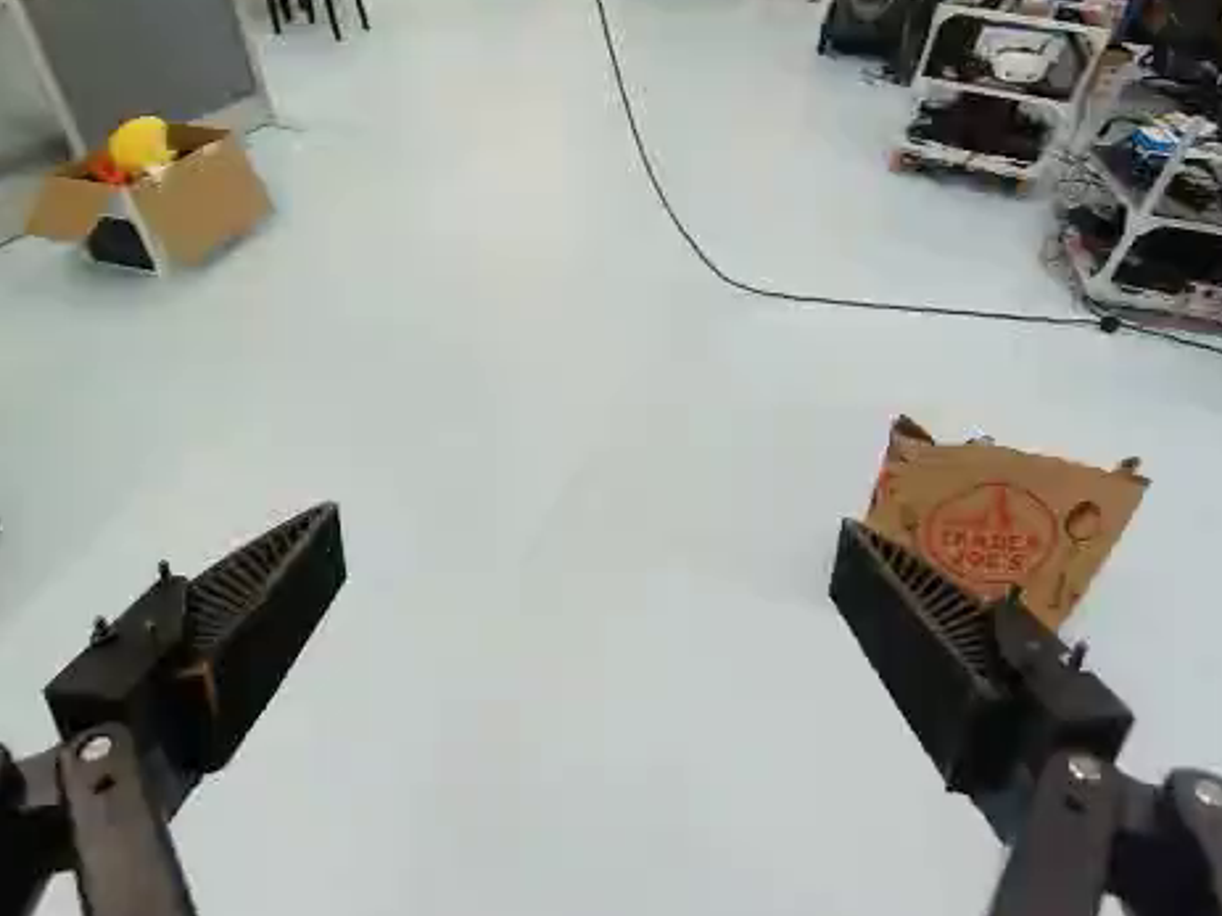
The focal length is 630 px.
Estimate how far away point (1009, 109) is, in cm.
241.1
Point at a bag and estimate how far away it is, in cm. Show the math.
Pixel: (1012, 523)
Endpoints: (882, 462), (1111, 551)
Size in pixels = sqrt((1111 - 882)^2 + (551 - 462)^2) = 246 px
Real size: about 36.0 cm
Depth = focal length * real size / size in pixels = 630 * 36.0 / 246 = 92.2 cm
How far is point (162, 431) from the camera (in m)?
1.366
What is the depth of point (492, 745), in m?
0.918
